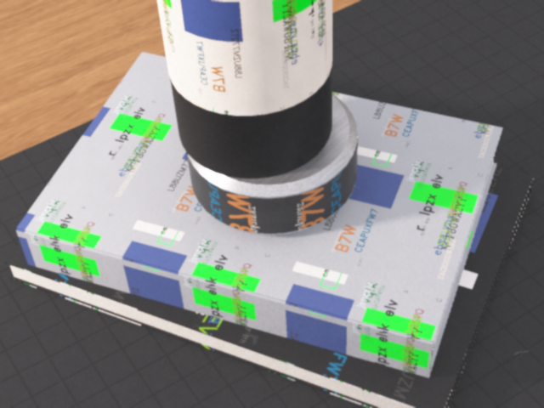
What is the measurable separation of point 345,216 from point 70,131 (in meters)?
0.202

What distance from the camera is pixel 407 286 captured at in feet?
1.544

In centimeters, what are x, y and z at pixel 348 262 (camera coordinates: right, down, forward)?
(3.6, 2.8, 48.2)

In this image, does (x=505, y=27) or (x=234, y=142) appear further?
(x=505, y=27)

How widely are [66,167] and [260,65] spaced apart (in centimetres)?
15.6

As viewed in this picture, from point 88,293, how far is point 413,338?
0.170 metres

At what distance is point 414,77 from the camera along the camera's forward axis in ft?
2.081

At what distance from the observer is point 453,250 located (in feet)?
1.587

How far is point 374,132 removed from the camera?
0.542 meters

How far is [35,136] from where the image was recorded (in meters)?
1.648

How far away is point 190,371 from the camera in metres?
0.494

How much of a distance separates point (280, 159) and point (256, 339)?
8.9 cm

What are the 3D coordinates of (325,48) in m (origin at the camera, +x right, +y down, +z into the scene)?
(0.024, -0.068, 0.445)

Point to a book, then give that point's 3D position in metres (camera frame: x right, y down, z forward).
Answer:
(274, 282), at (0.001, 0.037, 0.476)

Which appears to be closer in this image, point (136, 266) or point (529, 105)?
point (136, 266)

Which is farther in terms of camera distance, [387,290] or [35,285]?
[35,285]

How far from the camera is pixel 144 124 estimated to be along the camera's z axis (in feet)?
1.819

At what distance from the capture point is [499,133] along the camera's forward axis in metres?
0.537
